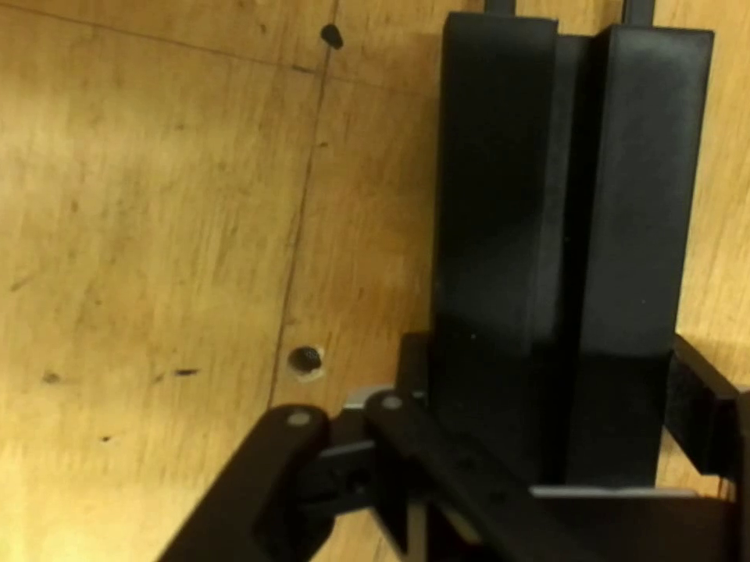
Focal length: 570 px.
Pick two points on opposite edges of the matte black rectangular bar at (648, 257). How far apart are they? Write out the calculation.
Actual size ≈ 2.5 cm
Edges: (586, 252), (683, 260)
Size in the image = √((683 − 586)² + (260 − 252)²) = 97 px
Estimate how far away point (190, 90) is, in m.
0.15
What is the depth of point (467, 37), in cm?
12.9
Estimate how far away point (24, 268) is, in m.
0.16
